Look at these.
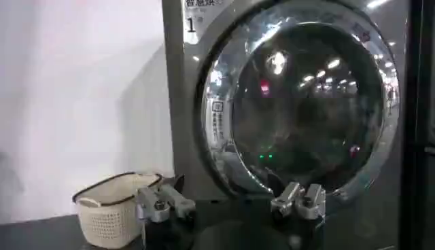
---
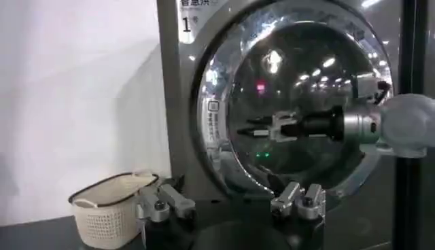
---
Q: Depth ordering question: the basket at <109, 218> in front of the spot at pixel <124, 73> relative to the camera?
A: Yes
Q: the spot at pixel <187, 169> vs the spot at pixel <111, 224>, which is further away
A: the spot at pixel <111, 224>
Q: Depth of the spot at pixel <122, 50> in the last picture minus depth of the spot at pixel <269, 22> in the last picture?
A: The spot at pixel <122, 50> in the last picture is farther by 701 mm.
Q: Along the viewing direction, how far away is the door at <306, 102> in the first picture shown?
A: The door at <306, 102> in the first picture shown sits about 645 mm away.
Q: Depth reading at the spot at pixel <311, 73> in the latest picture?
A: Its depth is about 633 mm.
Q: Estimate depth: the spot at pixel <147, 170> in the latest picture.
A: 1368 mm from the camera.
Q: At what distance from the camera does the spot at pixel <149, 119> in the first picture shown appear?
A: Maybe 1329 mm.
